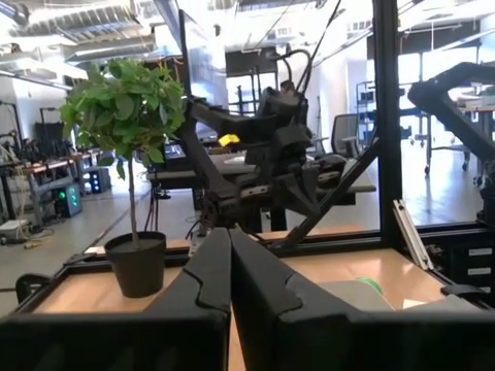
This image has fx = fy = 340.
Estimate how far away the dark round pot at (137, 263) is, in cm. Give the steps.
Real span ≈ 9.5 cm
Opposite edges: (111, 264), (163, 264)
Span in the image = 163 - 111 = 52 px
Depth = focal length * real span / span in the image = 340 * 9.5 / 52 = 62.1 cm
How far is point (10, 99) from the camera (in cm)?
534.2
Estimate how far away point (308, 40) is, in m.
4.701
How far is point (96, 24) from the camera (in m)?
4.387
